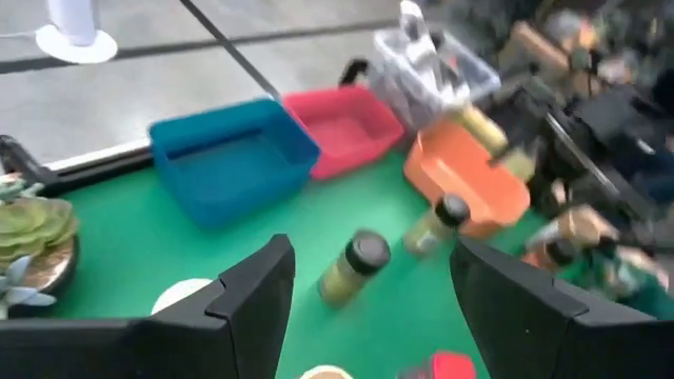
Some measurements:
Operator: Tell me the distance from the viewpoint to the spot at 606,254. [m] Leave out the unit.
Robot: 0.630
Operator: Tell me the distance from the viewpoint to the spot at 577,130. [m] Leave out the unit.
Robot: 0.363
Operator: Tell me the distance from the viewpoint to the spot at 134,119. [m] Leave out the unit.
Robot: 1.582
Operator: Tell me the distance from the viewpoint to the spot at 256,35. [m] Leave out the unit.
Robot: 2.435
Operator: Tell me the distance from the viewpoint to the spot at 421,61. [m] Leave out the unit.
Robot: 0.583
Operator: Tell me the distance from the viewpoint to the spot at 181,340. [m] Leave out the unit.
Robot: 0.044
